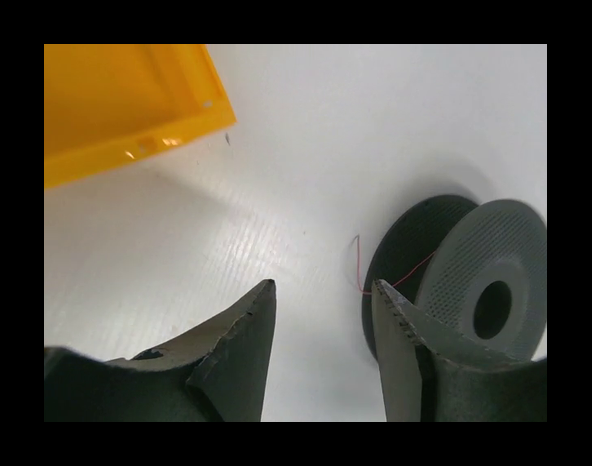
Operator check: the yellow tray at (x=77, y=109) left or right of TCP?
left
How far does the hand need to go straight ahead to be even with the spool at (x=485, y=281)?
9.4 centimeters
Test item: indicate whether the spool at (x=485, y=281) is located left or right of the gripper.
right
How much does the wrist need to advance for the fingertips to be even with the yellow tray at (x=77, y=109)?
10.6 centimeters
